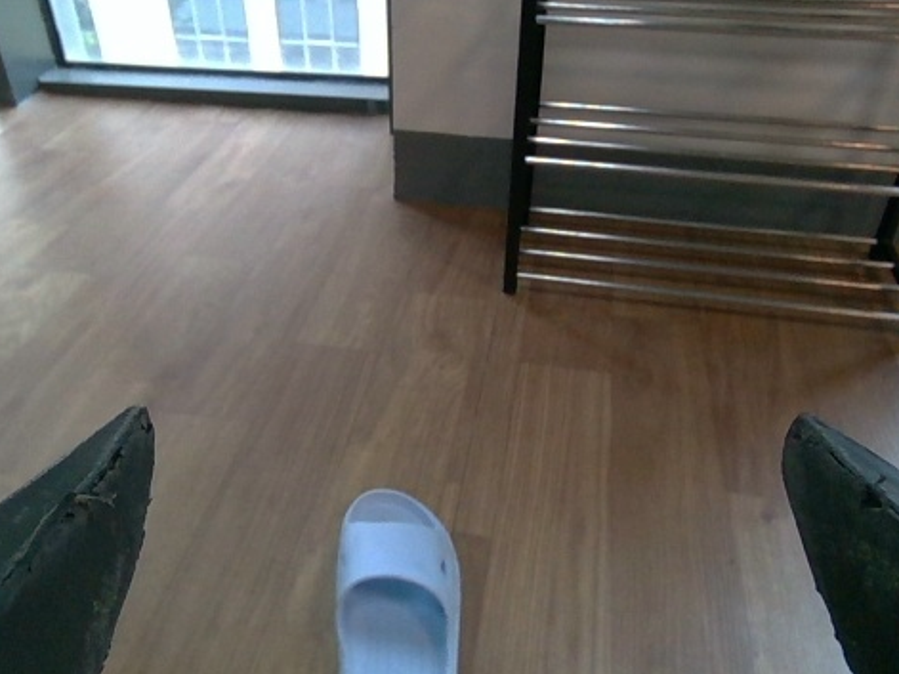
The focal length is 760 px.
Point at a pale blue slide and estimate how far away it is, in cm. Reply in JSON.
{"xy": [399, 577], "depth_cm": 60.8}
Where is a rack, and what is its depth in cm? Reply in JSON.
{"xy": [583, 249], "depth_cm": 112.0}
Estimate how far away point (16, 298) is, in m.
1.008
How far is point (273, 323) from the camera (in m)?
0.959
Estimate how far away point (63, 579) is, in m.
0.076
